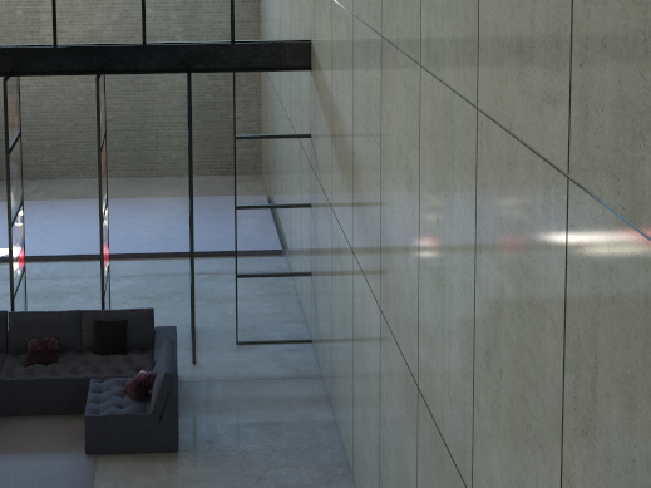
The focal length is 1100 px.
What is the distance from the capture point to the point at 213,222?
1873 cm

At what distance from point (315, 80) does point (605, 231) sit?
8.82m

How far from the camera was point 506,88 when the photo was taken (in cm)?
560

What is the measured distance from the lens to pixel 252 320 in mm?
14370

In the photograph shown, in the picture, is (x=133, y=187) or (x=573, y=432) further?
(x=133, y=187)

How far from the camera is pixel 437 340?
751cm

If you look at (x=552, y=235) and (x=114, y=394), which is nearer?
(x=552, y=235)

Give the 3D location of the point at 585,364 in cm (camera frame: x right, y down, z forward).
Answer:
(105, 47, 485)

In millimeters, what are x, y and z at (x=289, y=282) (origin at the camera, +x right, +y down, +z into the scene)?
(-464, 469, 14274)

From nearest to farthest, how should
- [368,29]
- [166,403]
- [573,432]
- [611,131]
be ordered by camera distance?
[611,131] < [573,432] < [368,29] < [166,403]

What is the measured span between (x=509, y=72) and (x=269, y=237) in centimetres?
871

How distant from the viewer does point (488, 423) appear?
6410mm

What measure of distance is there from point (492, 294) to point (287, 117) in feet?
25.5

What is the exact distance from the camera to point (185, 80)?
69.4 ft

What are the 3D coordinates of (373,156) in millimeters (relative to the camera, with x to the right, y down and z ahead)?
(406, -737, 9463)

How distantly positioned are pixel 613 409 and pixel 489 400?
179 centimetres

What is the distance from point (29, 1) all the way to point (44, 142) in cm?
873

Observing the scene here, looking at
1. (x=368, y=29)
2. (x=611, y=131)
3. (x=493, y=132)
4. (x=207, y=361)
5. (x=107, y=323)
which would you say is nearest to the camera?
(x=611, y=131)

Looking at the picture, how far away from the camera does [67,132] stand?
2116 cm

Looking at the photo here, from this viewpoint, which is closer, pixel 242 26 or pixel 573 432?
pixel 573 432

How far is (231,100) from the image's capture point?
70.2ft

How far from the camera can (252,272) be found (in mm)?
14169

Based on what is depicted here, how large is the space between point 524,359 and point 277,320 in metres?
8.89
